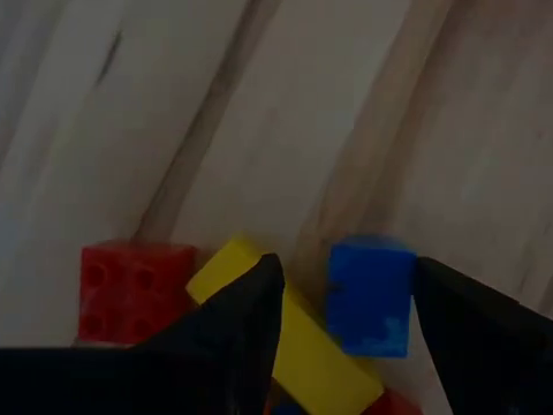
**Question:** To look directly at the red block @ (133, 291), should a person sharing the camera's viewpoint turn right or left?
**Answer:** Left.

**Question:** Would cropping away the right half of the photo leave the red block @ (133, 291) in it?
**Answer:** Yes.

